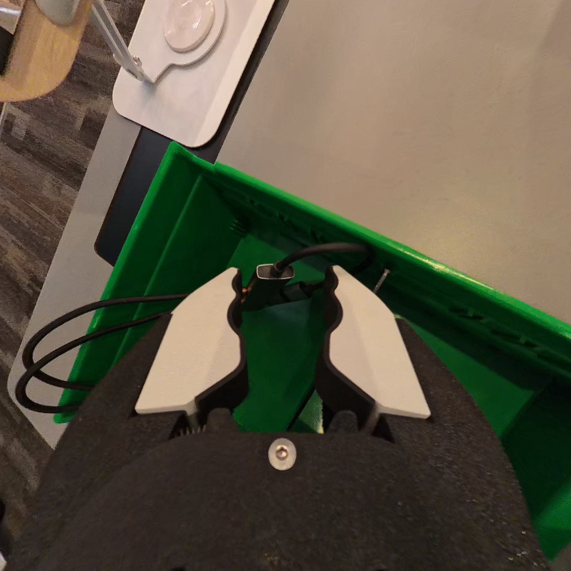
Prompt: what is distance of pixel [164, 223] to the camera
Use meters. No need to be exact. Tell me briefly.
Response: The camera sees pixel [164, 223] at a depth of 0.16 m.

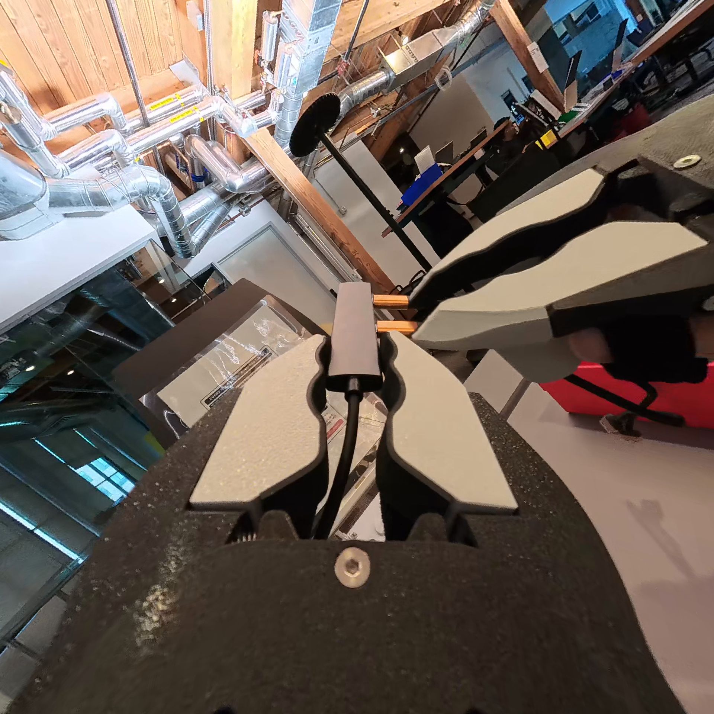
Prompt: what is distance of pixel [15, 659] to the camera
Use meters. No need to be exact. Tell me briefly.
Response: The camera sees pixel [15, 659] at a depth of 2.52 m.

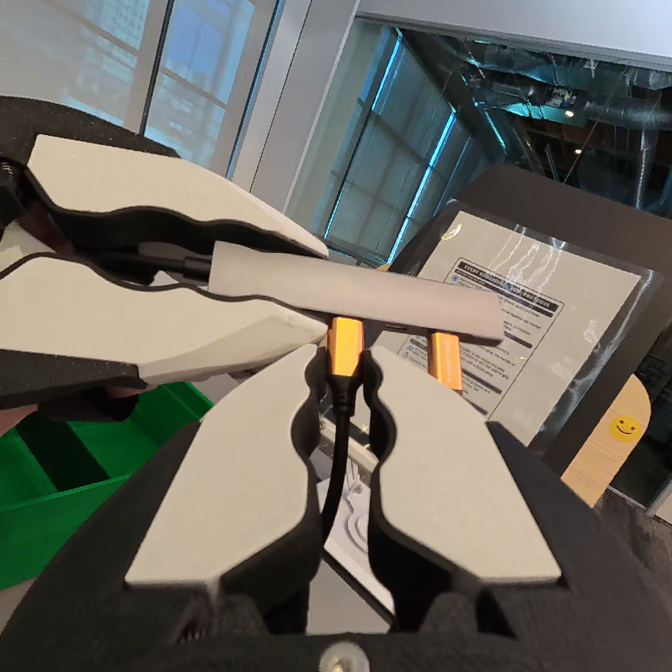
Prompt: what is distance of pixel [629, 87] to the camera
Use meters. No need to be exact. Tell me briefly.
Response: The camera sees pixel [629, 87] at a depth of 3.22 m.

